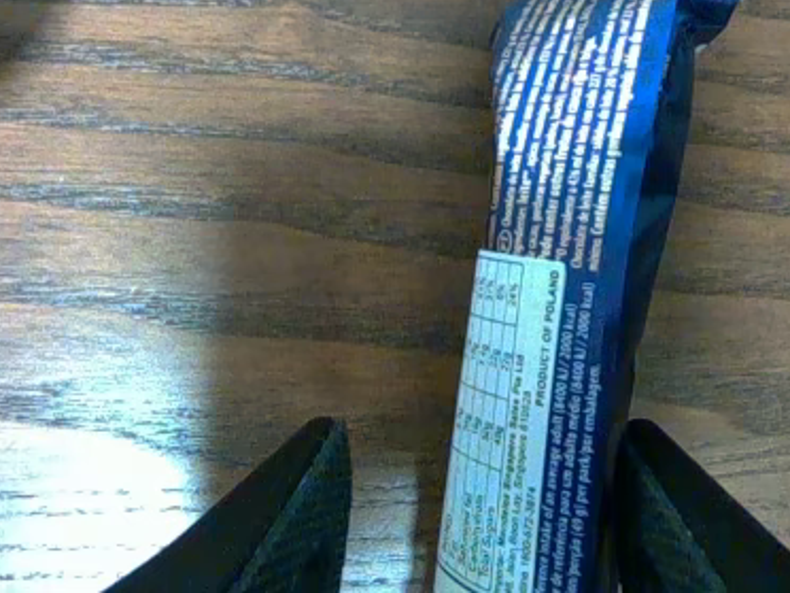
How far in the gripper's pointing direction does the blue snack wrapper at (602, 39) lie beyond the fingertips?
~10 millimeters.
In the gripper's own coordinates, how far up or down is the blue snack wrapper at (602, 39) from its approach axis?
Up: 55 millimeters.
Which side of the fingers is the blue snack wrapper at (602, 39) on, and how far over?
Right: 16 millimeters.
